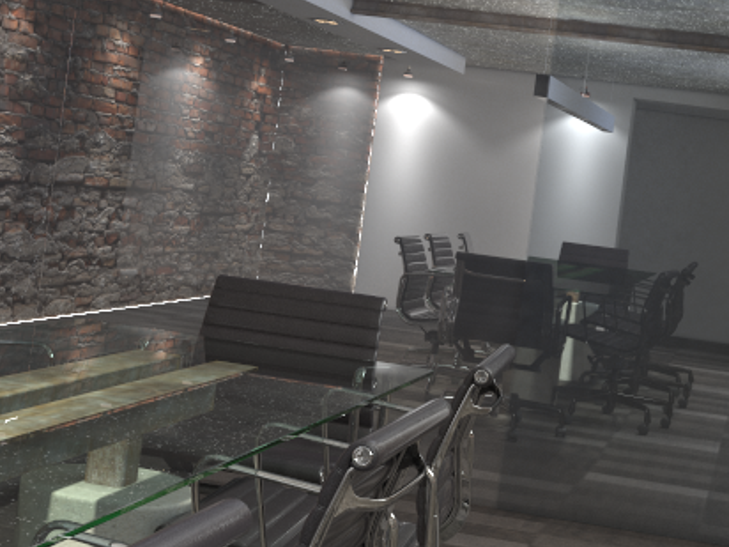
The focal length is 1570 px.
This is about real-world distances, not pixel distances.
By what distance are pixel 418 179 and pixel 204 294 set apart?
3.07ft

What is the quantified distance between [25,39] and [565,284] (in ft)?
7.60

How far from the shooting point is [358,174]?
231 inches

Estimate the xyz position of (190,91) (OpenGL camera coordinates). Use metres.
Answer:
(-0.66, 0.70, -6.03)

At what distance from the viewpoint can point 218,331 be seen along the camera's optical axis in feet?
13.9

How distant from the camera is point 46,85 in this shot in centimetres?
618

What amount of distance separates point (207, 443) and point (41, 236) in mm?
3837

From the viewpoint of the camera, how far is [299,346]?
13.7 ft

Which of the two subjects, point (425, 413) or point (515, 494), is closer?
point (425, 413)

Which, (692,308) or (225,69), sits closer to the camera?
(692,308)

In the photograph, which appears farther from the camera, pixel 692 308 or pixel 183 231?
pixel 183 231

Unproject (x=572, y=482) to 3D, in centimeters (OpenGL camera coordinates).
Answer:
(75, -75, -567)

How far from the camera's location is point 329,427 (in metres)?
4.17

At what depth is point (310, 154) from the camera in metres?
5.92

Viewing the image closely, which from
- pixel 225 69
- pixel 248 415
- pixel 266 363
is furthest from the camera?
pixel 225 69

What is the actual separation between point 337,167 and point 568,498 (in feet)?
4.87

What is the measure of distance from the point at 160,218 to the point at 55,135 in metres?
0.54

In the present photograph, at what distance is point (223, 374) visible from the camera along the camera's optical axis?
3.31m

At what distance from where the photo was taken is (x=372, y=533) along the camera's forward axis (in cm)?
243

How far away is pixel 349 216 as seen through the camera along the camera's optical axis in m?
5.88

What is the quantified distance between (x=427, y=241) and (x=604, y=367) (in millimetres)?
798

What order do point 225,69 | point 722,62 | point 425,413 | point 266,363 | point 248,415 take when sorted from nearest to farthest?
point 425,413 < point 248,415 < point 266,363 < point 722,62 < point 225,69

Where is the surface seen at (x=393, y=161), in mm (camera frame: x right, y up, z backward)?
(109, 415, -5832)
